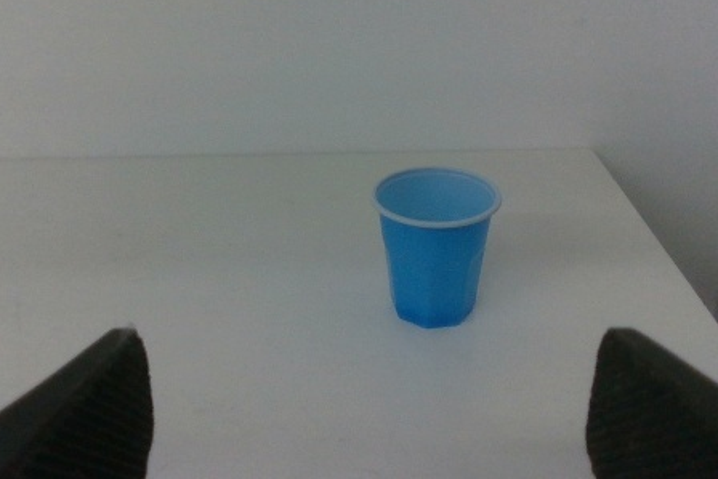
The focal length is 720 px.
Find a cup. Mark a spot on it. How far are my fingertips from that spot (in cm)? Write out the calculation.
Where the fingertips would meet: at (367, 389), depth ≈ 11.9 cm
Cup: at (435, 201), depth ≈ 43.4 cm
Forward = object depth − fingertip depth = 43.4 − 11.9 = 31.5 cm
Right of the fingertips ≈ 6.0 cm
Down from the fingertips ≈ -2.8 cm
Total distance = √(forward² + right² + down²) = √(31.5² + 6.0² + (-2.8)²) = 32.2 cm
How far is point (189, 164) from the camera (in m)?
0.652
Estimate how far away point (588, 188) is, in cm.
58.0
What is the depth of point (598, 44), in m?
0.608
